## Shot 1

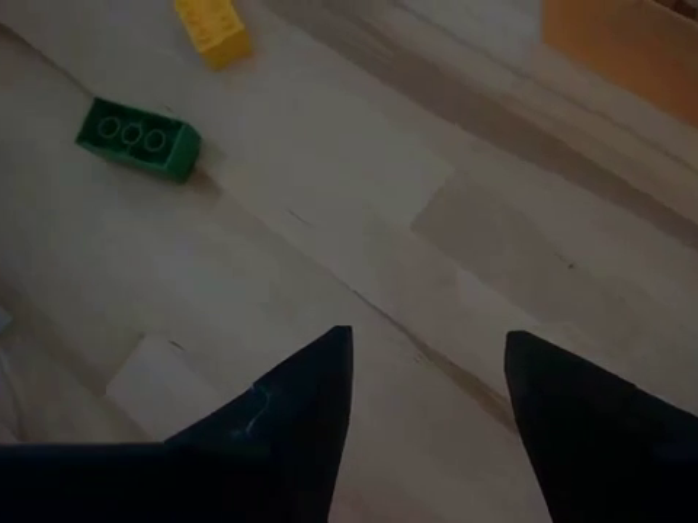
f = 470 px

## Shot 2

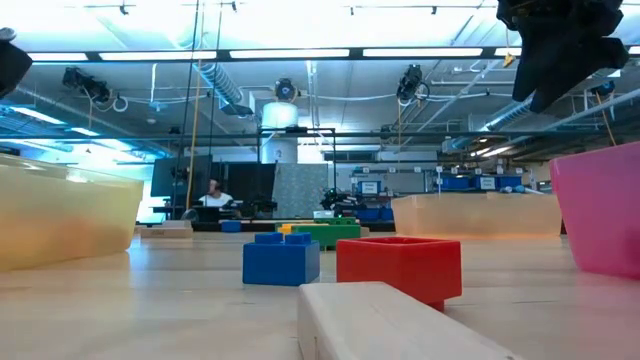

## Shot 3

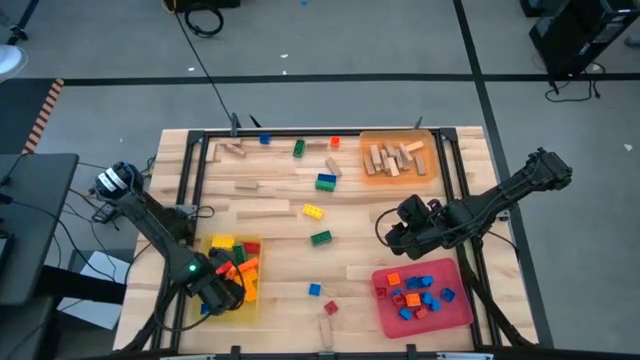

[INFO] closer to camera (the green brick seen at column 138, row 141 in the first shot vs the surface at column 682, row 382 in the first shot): The surface at column 682, row 382 in the first shot
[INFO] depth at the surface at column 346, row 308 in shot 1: 266mm
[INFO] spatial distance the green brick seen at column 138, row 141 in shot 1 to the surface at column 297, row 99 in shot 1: 95mm
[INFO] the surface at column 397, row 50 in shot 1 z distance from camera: 292mm
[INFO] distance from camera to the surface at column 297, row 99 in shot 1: 298mm
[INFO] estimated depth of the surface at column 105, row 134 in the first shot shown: 292mm
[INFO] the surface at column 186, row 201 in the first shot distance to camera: 297mm
